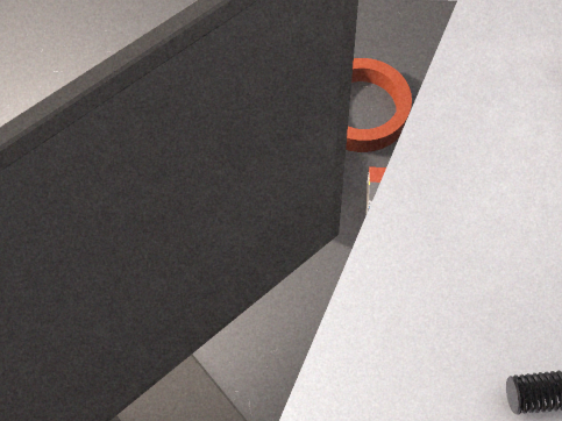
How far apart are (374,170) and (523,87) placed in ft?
1.324

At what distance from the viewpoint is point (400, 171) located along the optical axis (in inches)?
9.65

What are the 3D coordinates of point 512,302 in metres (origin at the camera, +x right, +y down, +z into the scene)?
(0.077, 0.031, 0.222)

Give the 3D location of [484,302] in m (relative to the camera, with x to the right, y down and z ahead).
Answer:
(0.068, 0.031, 0.223)

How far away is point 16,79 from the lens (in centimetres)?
77.1

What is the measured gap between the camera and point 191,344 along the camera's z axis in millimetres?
495

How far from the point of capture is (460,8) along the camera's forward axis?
0.904ft

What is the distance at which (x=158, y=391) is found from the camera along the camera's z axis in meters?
0.609

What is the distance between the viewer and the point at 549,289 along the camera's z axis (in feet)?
0.734

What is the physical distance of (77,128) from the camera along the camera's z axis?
0.242 meters

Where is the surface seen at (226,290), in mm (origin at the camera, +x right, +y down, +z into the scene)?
(-36, 54, 462)

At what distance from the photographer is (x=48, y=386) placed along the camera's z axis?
1.245 feet

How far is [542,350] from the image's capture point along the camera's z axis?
0.215 meters
